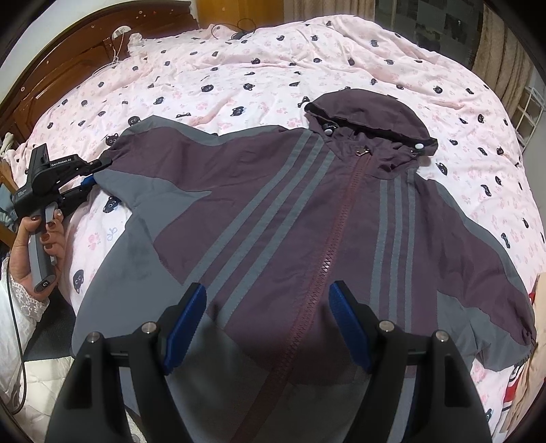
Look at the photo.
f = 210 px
Q: Depth-wise, the pink cat-print bedspread @ (273, 62) or the point at (207, 85): which comes first? Reply in plain English.
A: The point at (207, 85) is the nearer one.
Q: Depth-wise, the point at (182, 332) or the purple-and-grey hooded zip jacket @ (306, 218): which comes first? Reply in plain English.
A: The point at (182, 332) is the nearer one.
Q: Depth-wise, the point at (366, 188) or the point at (108, 136): which comes first? Reply in plain English.
A: The point at (366, 188) is the nearer one.
Q: Depth-wise, the point at (215, 173) or the point at (291, 242): which comes first? Reply in plain English.
A: The point at (291, 242) is the nearer one.
Q: What distance separates the point at (305, 201) from the camera? Reply in plain English.
A: 0.206m or so.
